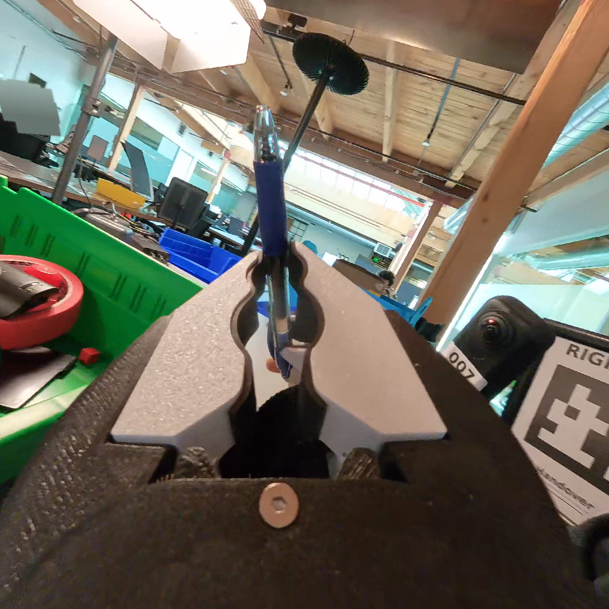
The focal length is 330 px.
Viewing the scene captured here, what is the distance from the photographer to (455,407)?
7.3 centimetres

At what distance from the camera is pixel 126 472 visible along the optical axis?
5.8 centimetres

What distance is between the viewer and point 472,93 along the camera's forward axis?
144.31 inches

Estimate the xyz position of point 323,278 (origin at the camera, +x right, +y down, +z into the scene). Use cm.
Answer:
(0.5, -0.9, 11.0)

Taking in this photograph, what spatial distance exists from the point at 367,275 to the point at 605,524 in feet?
2.632

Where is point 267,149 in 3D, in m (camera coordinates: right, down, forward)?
(-0.014, -0.053, 0.106)

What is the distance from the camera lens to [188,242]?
37.52 inches

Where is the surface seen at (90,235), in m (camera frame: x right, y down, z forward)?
(-0.210, -0.068, 0.295)

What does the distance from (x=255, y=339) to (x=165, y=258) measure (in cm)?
33.9

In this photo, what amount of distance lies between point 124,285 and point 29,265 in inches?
2.99

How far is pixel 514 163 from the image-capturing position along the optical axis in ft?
5.295

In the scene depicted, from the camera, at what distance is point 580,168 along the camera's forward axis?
3.935 metres

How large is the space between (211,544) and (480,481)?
4.5 centimetres

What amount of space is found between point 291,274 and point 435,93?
473.2 cm

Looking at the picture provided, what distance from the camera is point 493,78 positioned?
3.313m

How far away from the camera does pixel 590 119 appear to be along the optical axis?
226.1cm

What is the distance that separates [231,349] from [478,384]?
0.711ft

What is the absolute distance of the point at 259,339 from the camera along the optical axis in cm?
55.3
